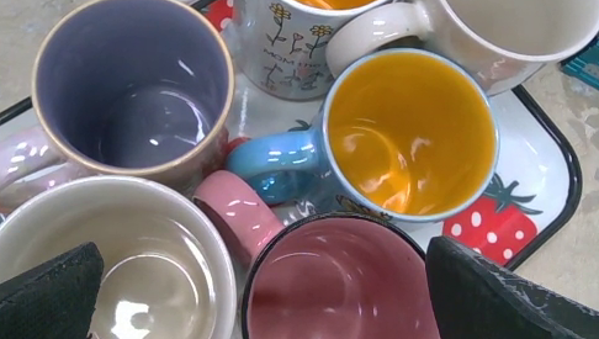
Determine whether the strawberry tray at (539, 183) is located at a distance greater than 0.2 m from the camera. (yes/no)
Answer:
Yes
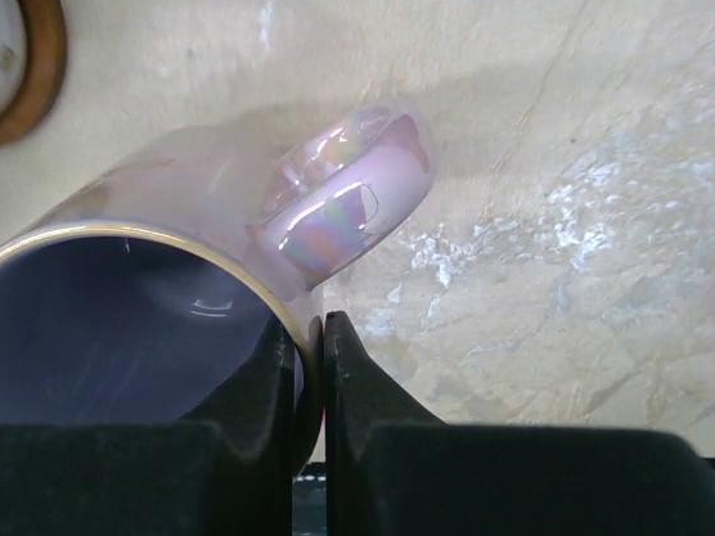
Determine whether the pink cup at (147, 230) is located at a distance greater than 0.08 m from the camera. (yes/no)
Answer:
Yes
